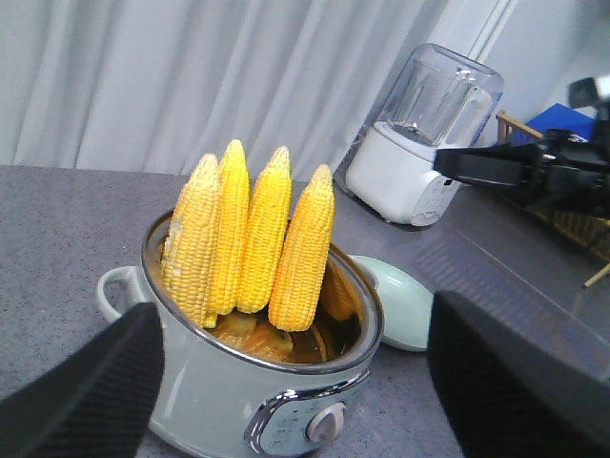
Quick check: fingertips to the cob seen at 295,295, along the approach axis, how far? Give it in centimetres. Roughly is fine. Roughly 33 centimeters ahead of the tips.
